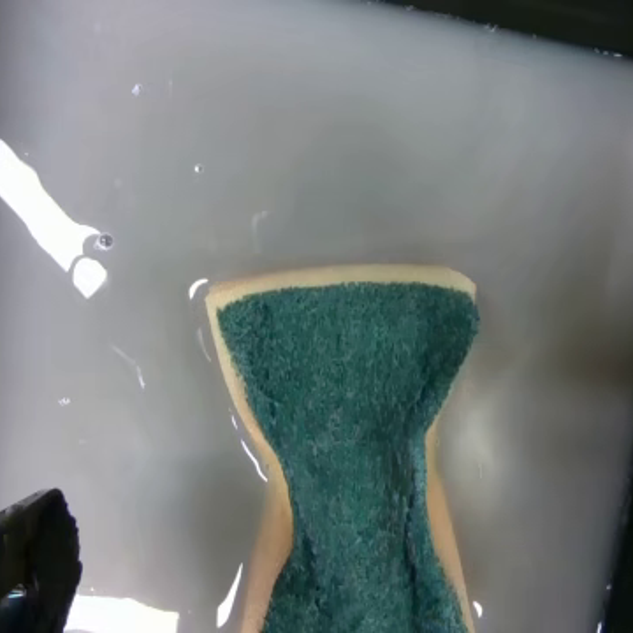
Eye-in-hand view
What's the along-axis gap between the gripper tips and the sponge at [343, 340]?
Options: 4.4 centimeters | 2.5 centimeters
2.5 centimeters
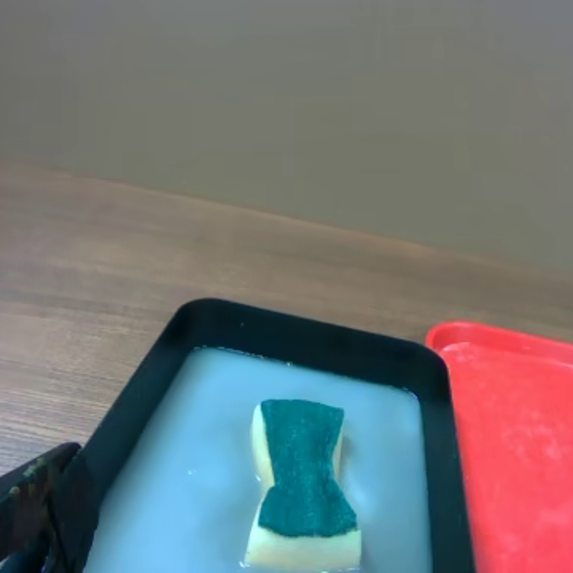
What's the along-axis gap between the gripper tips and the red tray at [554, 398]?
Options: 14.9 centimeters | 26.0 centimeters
26.0 centimeters
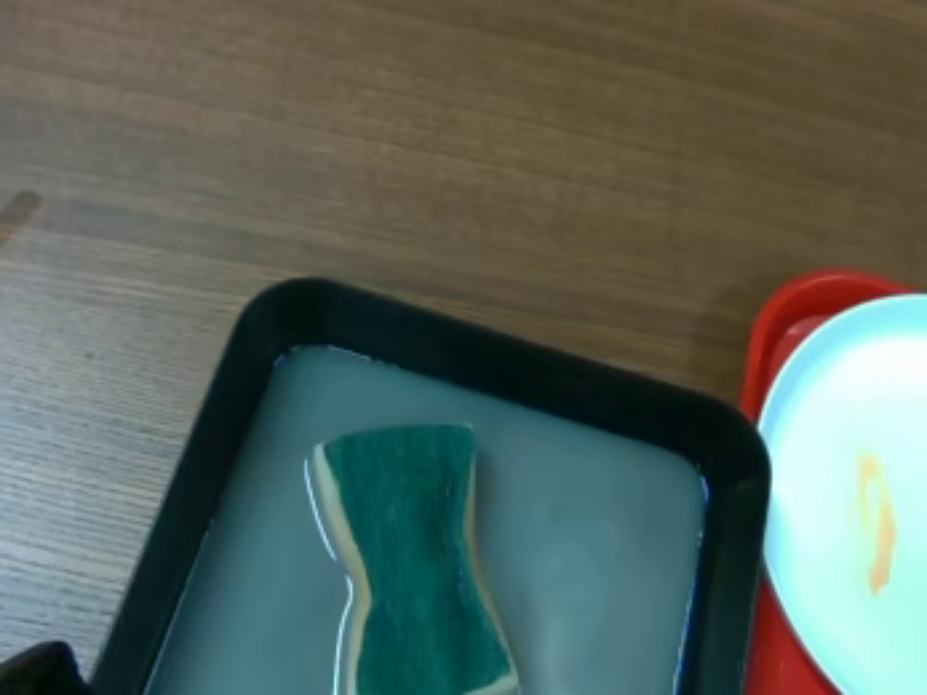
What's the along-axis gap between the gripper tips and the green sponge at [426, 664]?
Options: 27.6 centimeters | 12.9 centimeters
12.9 centimeters
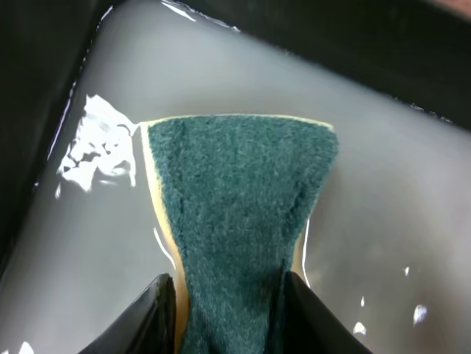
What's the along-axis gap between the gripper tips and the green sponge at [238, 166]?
1.0 centimeters.
